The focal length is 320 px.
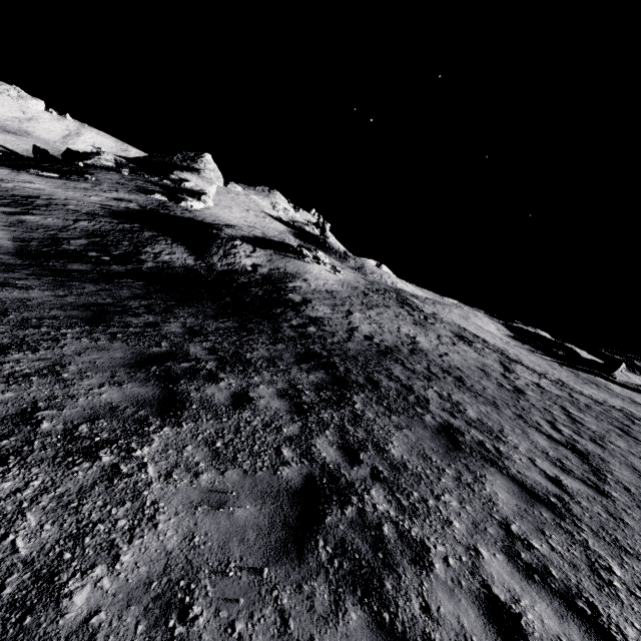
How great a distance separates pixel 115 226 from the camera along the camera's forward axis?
80.6 feet

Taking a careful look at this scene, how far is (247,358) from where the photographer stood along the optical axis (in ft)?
25.0

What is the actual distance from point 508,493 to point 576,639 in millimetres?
2202

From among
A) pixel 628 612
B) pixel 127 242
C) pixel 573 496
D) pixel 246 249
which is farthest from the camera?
pixel 246 249

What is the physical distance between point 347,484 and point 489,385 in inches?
418

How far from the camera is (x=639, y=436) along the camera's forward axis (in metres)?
12.2

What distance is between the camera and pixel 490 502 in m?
4.52

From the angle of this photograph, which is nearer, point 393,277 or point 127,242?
point 127,242

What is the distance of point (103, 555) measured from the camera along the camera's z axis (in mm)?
2326

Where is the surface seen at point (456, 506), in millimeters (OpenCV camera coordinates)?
(1768, 2421, 4176)

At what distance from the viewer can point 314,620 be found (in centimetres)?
232

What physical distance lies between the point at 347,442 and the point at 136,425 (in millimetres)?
2941

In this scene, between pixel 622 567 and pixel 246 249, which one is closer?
pixel 622 567

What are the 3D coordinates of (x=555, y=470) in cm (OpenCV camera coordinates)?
(469, 299, 640)

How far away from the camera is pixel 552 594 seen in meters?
3.24

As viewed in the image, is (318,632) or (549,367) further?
(549,367)

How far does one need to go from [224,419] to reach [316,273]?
2526 centimetres

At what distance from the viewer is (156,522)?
8.90ft

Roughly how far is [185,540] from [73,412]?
2.30m

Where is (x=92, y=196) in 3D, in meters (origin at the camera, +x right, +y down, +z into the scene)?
(-23.71, -12.87, 33.34)

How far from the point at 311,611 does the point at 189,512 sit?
131 centimetres

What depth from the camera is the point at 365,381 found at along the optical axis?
8.37 m

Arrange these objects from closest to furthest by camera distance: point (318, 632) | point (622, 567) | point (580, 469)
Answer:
1. point (318, 632)
2. point (622, 567)
3. point (580, 469)
